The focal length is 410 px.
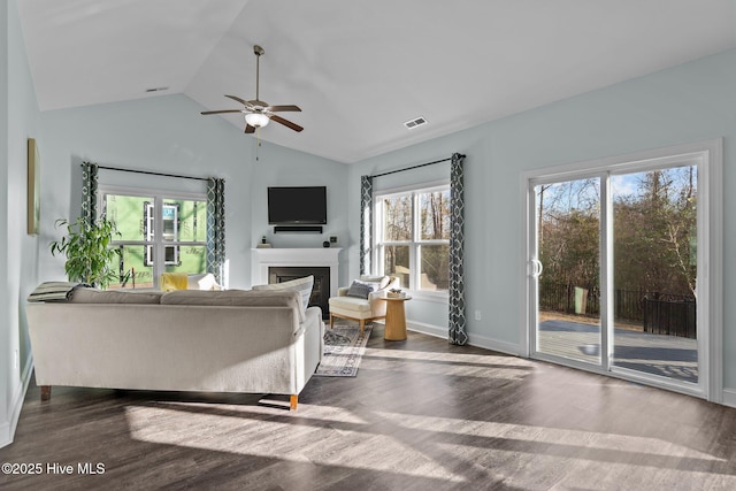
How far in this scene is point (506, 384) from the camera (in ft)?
12.2

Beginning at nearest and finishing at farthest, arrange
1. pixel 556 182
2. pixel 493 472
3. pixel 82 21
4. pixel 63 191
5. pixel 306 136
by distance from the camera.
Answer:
pixel 493 472 < pixel 82 21 < pixel 556 182 < pixel 63 191 < pixel 306 136

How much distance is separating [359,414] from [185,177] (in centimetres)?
511

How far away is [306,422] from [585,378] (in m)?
2.67

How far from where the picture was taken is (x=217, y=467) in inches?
90.7

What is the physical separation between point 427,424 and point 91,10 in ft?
13.3

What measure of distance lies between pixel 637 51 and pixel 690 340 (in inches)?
98.0

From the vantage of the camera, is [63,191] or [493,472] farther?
[63,191]

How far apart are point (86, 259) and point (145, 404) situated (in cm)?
295

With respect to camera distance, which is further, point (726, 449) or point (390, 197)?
point (390, 197)

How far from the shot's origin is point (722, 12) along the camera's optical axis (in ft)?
9.51

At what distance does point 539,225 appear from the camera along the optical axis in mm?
4613

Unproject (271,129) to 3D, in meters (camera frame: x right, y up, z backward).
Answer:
(-1.58, 1.91, -6.79)

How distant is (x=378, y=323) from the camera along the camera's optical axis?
21.4 feet

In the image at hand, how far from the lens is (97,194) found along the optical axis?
570cm

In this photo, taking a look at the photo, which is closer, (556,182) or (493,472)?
(493,472)

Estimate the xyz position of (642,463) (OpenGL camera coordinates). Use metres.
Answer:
(1.57, -1.25, -2.36)

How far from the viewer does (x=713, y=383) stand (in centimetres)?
328

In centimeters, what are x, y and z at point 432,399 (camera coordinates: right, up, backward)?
(53, -125, -333)

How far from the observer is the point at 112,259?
18.9 feet

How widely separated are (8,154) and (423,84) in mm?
3728

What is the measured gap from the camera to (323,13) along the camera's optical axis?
3.87m

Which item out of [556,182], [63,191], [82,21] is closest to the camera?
[82,21]
